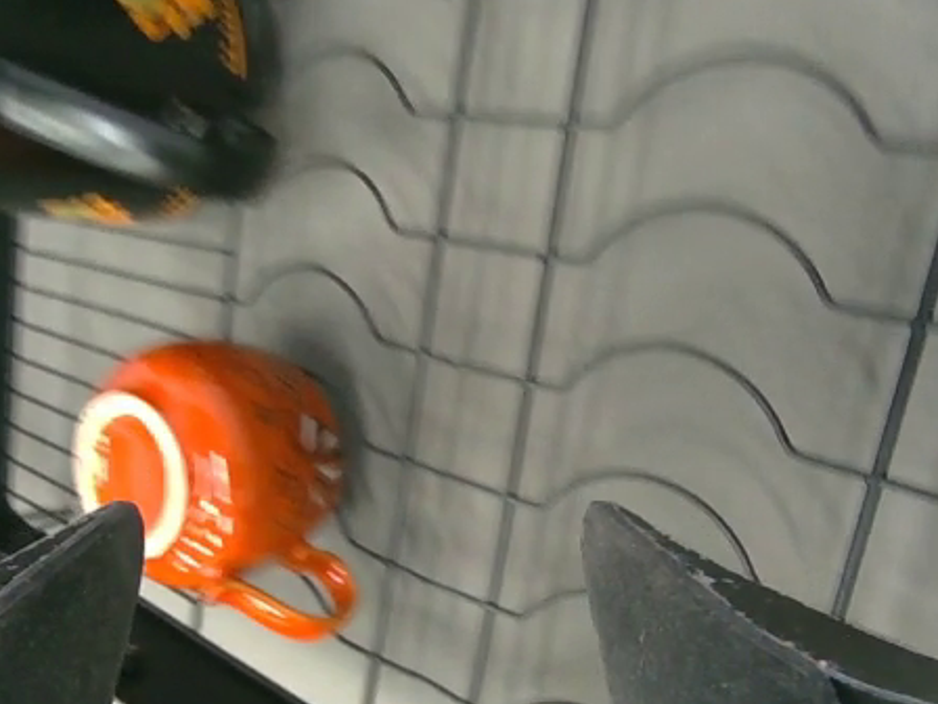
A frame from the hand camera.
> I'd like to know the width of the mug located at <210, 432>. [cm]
about 8.2 centimetres
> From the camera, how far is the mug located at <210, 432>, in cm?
about 23.9 centimetres
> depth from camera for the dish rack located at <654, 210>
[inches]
about 8.2 inches
